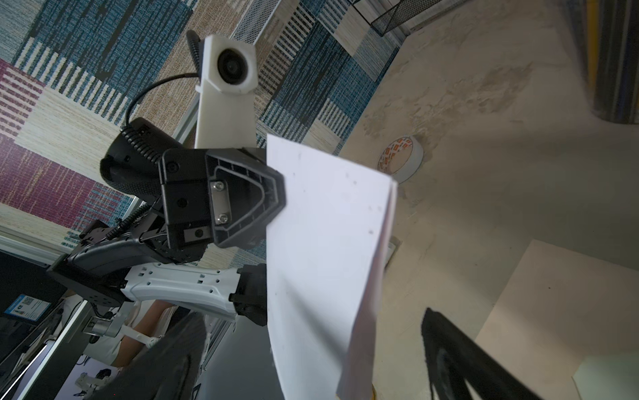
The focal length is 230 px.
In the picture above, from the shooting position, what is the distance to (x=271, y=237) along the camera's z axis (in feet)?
0.450

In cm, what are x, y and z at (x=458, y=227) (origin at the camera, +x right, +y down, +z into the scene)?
(18.1, 3.3, 30.2)

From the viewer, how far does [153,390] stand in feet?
0.215

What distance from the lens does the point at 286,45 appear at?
64.6 cm

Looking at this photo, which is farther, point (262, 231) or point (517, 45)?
point (517, 45)

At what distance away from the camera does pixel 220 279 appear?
412 mm

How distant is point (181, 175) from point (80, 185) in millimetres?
634

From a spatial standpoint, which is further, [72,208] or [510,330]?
[72,208]

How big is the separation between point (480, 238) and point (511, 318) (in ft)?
0.273

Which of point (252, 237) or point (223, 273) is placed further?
point (223, 273)

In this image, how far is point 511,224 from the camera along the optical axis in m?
0.257

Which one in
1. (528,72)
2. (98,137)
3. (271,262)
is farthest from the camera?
(98,137)

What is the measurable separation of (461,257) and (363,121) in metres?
0.482

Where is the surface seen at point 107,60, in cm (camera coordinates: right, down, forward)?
(-49.5, -30.3, 51.5)

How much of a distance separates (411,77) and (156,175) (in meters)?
0.588

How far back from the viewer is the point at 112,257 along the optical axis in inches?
11.76

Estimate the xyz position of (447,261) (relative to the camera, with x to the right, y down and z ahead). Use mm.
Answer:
(162, 72, 294)

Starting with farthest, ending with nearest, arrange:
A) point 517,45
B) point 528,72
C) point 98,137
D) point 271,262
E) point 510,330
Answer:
point 98,137 > point 517,45 > point 528,72 > point 510,330 > point 271,262

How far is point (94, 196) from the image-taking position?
563 millimetres

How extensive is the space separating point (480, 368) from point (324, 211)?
62mm

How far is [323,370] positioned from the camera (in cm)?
9.6

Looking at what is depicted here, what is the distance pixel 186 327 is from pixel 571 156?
1.183 ft

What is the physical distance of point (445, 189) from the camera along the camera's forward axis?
1.133 ft
